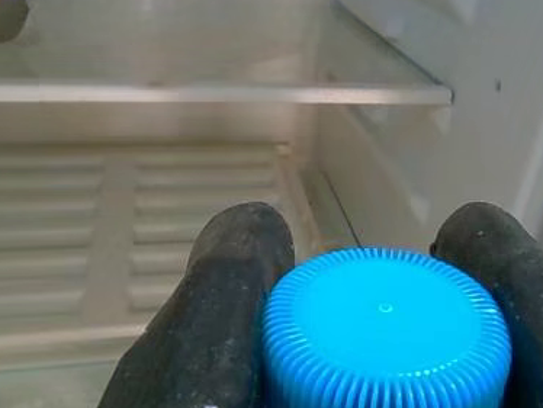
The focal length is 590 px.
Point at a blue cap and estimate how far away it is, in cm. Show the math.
Location: (386, 349)
Edge pixels: (266, 376), (505, 376)
Size in the image = 505 − 266 = 239 px
Physical size ≈ 2.7 cm
Depth = focal length × physical size ÷ size in the image = 590 × 2.7 ÷ 239 = 6.7 cm
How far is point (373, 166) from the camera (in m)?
0.457
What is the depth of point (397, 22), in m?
0.398
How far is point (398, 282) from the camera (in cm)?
7.6
